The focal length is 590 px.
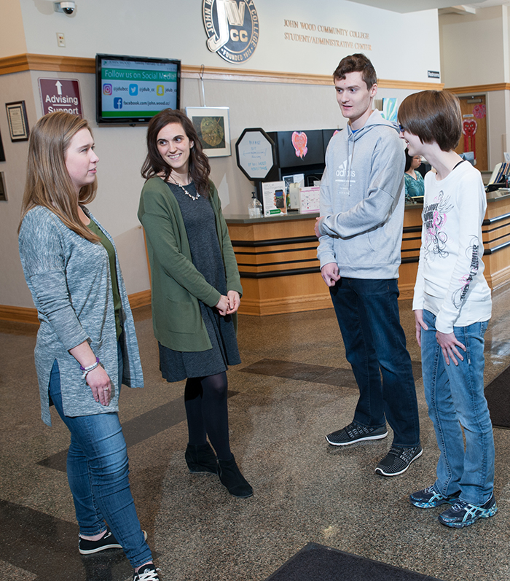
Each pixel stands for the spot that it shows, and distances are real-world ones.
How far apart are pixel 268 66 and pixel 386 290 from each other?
6.22 m

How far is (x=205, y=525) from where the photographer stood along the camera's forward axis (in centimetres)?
224

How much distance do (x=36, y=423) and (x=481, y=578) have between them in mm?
2575

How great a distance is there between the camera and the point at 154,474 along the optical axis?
8.80 ft

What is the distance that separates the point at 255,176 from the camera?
7.44 meters

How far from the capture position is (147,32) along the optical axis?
637 cm

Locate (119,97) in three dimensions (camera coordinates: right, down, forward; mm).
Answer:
(-1381, -1963, 6020)

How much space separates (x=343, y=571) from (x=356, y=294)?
1128 mm

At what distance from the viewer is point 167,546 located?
2.13m

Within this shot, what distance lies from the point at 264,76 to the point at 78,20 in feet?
9.31

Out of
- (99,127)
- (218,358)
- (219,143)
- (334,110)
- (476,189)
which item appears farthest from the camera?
(334,110)

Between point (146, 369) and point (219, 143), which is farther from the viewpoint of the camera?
point (219, 143)

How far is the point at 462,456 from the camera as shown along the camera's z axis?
7.00 feet

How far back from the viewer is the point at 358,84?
2.43 meters

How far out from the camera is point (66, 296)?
5.60ft

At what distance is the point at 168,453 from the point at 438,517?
4.36 feet

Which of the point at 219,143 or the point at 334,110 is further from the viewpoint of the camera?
the point at 334,110

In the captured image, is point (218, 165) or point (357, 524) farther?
point (218, 165)

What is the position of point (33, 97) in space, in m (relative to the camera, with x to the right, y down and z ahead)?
(-2.04, -1.78, 5.45)

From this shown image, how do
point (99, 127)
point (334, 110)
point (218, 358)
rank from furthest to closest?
point (334, 110), point (99, 127), point (218, 358)

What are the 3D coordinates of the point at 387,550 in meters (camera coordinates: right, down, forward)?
(0.44, 0.87, 1.98)

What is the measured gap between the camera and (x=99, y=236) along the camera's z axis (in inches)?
73.3

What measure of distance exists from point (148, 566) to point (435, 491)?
42.2 inches
